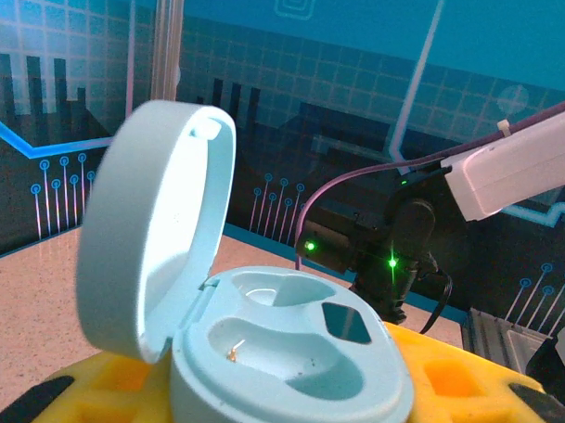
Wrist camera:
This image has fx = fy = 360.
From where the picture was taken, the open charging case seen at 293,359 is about 2.4 inches away.
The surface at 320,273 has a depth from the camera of 27.4 inches.
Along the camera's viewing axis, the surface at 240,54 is 27.8 inches out.
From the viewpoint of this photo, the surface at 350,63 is 25.1 inches away.
